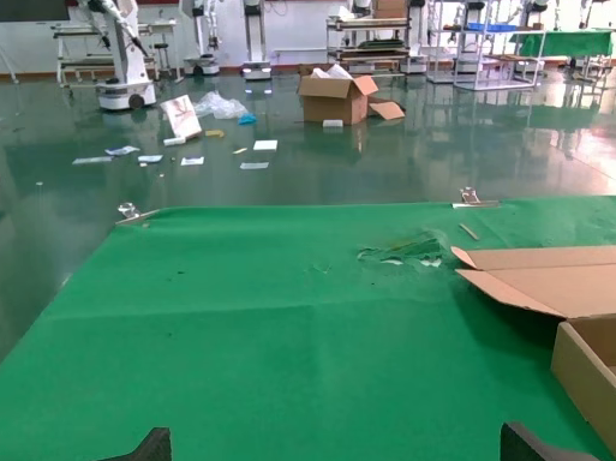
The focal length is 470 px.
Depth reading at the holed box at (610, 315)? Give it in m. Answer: around 0.391 m
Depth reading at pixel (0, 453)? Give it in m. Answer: around 0.352 m
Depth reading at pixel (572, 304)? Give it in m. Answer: around 0.459 m
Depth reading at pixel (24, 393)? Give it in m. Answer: around 0.410 m
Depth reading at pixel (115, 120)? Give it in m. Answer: around 4.435 m
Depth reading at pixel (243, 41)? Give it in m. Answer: around 5.610 m
